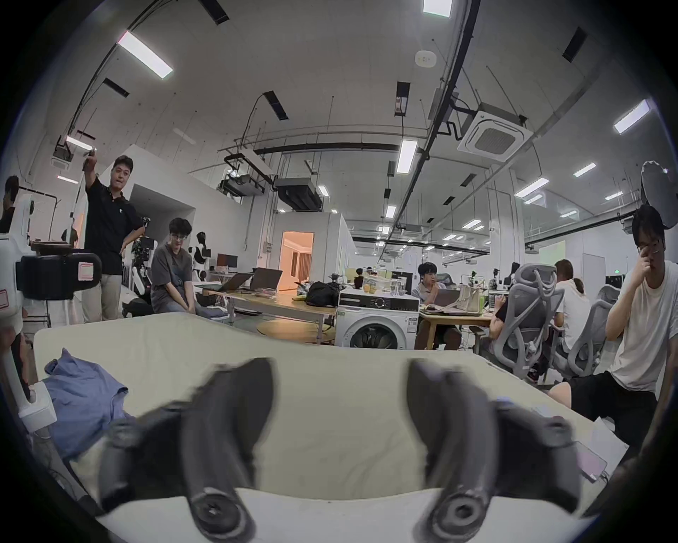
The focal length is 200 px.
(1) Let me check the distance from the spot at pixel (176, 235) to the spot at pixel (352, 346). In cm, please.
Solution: 168.3 centimetres
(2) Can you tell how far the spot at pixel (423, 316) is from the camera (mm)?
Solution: 1325 millimetres
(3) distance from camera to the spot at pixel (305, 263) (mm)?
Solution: 6744 millimetres
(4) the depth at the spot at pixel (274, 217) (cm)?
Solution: 666.0 centimetres
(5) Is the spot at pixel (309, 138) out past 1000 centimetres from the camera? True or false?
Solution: false
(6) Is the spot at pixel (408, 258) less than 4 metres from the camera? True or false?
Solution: false
